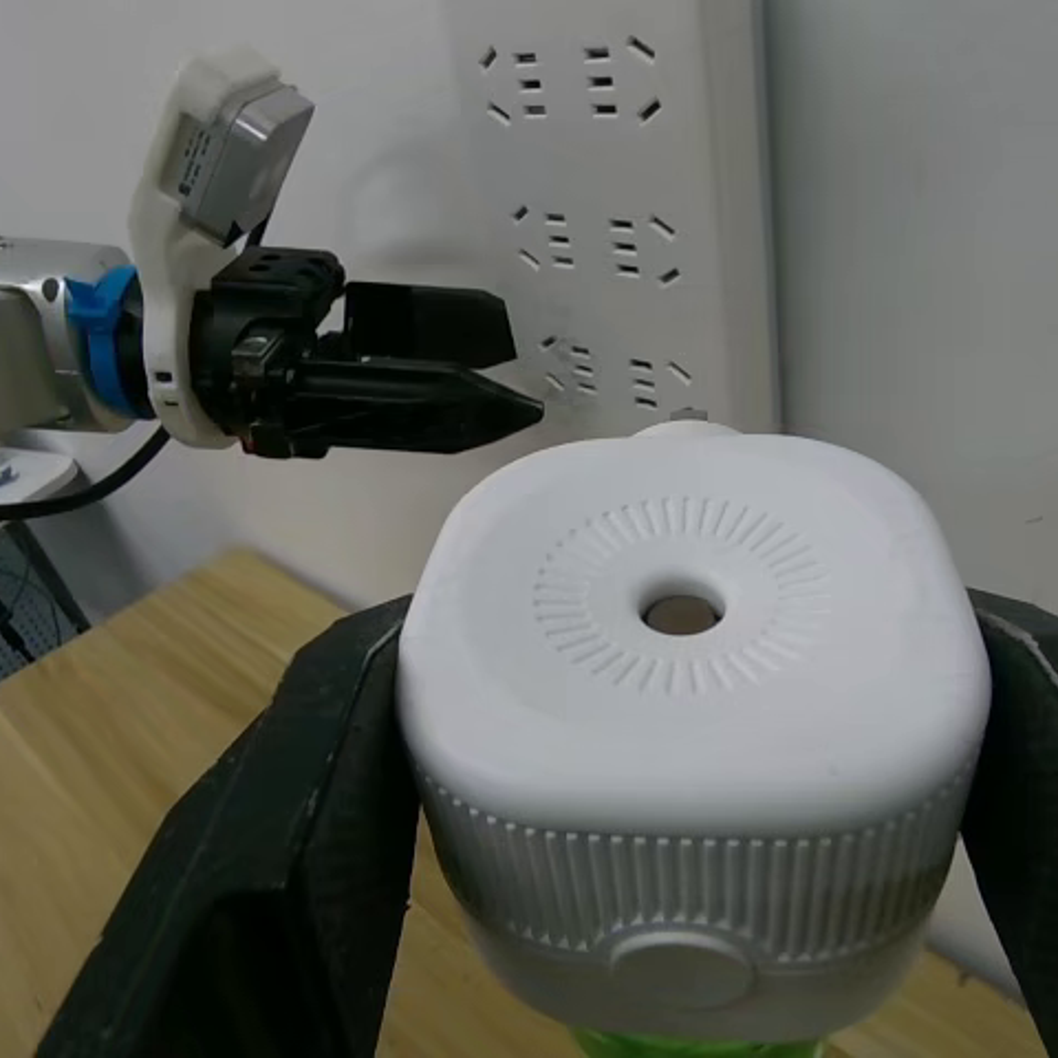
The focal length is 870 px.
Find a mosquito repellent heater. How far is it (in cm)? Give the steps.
Position in the image: (697, 671)
Endpoints: (403, 707), (974, 754)
Size in pixels = sqrt((974 - 403)^2 + (754 - 707)^2) = 573 px
True size: about 4.8 cm
Distance from the camera = focal length * true size / size in pixels = 870 * 4.8 / 573 = 7.3 cm
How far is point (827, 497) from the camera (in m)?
0.093
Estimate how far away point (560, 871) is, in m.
0.070
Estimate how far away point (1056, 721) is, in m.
0.069
